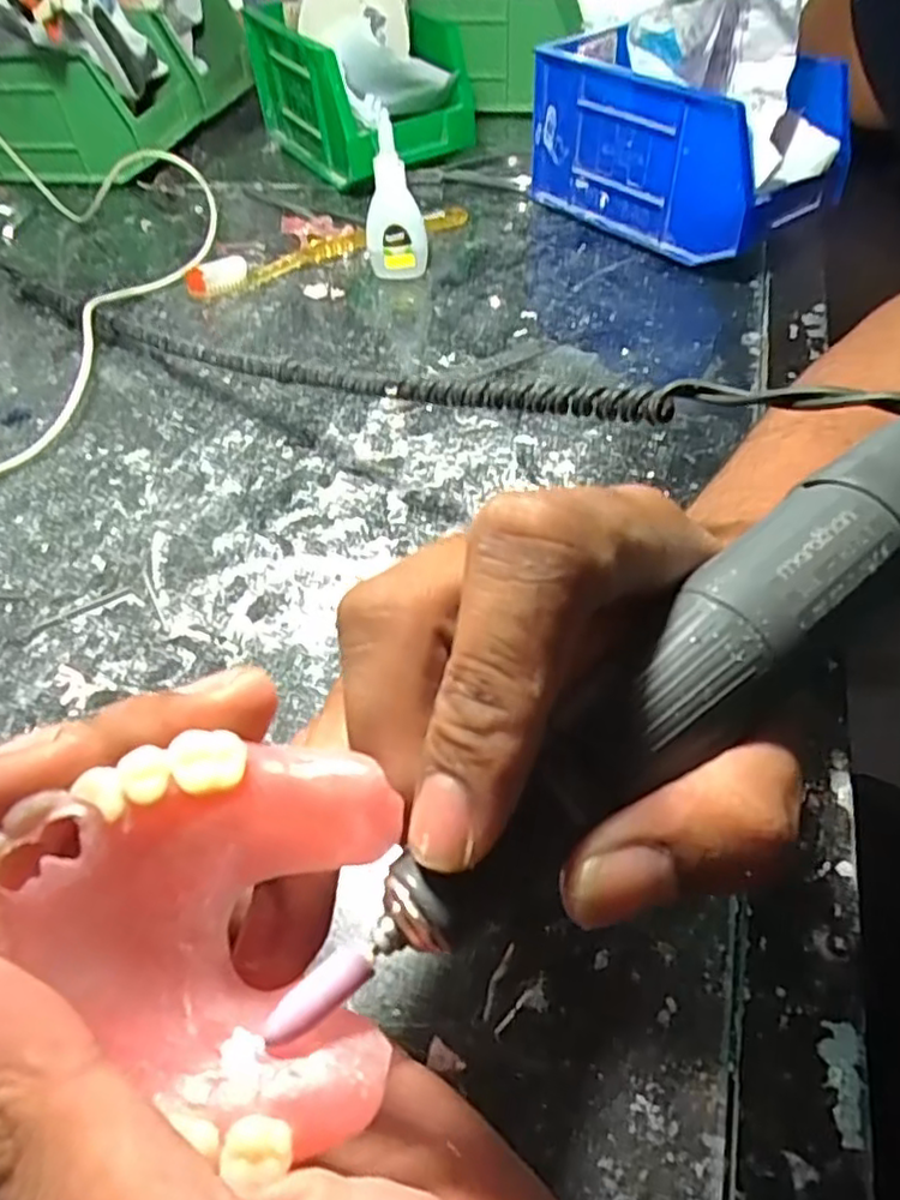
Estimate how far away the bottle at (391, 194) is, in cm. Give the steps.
Edges: (384, 107), (397, 280)
Real span parallel to the image plane ≈ 9.9 cm
Apparent span = √((397 - 384)² + (280 - 107)²) = 173 px
Focal length ≈ 740 px
Depth = focal length × real span / apparent span = 740 × 9.9 / 173 = 42.3 cm
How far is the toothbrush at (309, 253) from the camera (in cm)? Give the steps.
Edges: (186, 286), (466, 219)
Real span parallel to the image plane ≈ 18.4 cm
Apparent span = √((466 - 186)² + (286 - 219)²) = 288 px
Depth = focal length × real span / apparent span = 740 × 18.4 / 288 = 47.3 cm
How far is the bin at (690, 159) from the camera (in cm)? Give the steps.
Edges: (532, 145), (850, 145)
Real span parallel to the image plane ≈ 19.5 cm
Apparent span = 850 - 532 = 318 px
Depth = focal length × real span / apparent span = 740 × 19.5 / 318 = 45.4 cm
